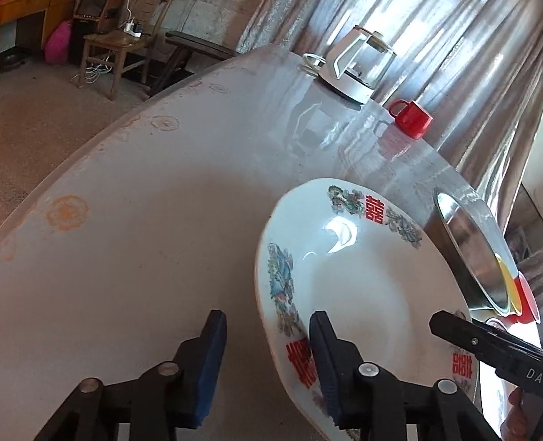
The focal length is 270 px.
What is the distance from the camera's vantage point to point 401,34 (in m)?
1.263

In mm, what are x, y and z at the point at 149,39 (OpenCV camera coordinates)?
(-849, -1321, 1466)

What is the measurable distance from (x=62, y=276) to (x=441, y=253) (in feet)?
0.991

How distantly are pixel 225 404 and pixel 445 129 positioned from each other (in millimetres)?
1982

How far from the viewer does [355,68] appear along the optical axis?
1.632 ft

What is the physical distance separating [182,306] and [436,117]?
198.0 centimetres

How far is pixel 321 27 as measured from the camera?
1396 millimetres

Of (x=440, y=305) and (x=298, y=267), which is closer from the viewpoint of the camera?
(x=298, y=267)

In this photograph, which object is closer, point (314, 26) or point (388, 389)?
point (388, 389)

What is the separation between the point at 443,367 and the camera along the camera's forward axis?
0.151 meters

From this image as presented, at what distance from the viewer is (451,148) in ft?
5.008

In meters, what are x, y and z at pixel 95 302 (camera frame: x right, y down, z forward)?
(-0.084, 0.037, 0.105)

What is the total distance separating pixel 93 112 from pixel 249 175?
164.0cm

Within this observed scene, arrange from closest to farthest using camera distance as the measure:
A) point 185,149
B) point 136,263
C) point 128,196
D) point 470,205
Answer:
point 136,263 → point 128,196 → point 185,149 → point 470,205

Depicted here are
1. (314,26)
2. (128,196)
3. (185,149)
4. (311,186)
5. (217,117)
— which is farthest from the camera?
(314,26)

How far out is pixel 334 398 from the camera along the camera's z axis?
66 mm

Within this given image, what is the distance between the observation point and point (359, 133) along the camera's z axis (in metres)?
0.426

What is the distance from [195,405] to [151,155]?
6.71 inches

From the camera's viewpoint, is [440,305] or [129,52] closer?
[440,305]

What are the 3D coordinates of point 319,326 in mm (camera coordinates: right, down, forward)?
(19, 41, 99)

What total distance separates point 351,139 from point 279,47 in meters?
0.472

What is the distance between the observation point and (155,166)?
176 mm

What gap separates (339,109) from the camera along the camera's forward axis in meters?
0.462
